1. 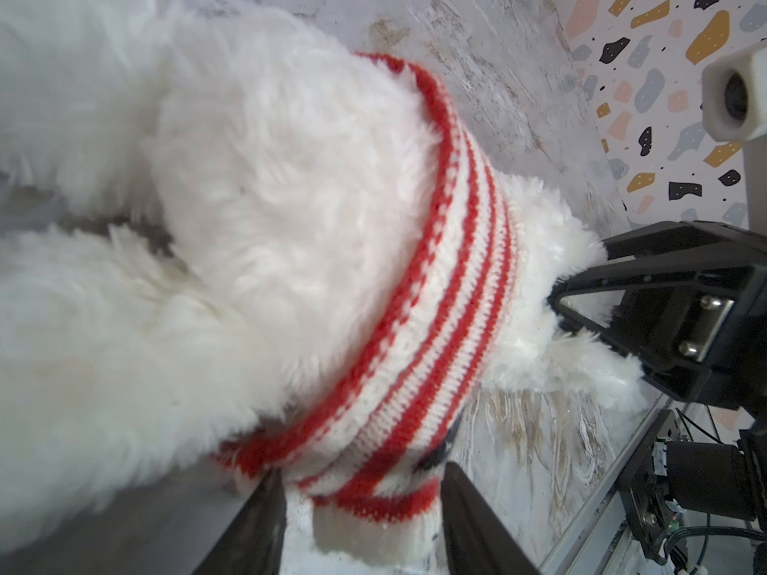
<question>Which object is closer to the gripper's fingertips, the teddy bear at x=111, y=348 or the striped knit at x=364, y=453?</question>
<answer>the striped knit</answer>
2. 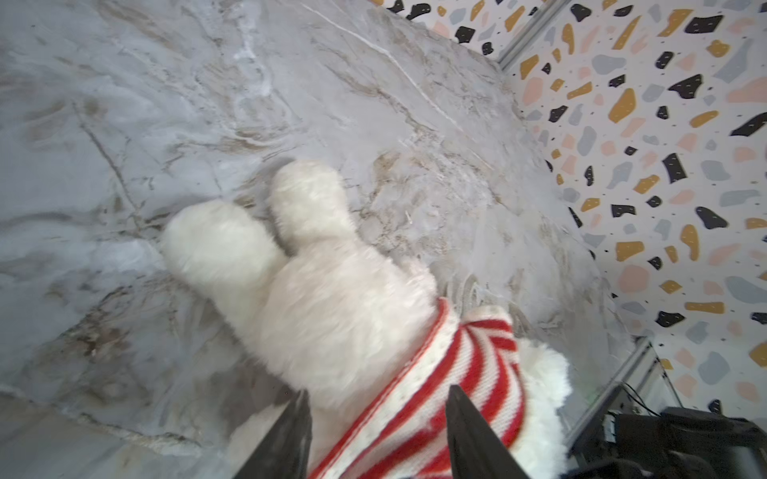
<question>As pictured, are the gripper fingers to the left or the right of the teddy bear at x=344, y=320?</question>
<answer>right</answer>
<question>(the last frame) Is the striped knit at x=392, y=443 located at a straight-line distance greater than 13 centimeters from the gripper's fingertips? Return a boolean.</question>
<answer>false</answer>
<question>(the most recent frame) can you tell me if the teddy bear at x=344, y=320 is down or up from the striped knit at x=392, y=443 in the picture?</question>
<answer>up</answer>
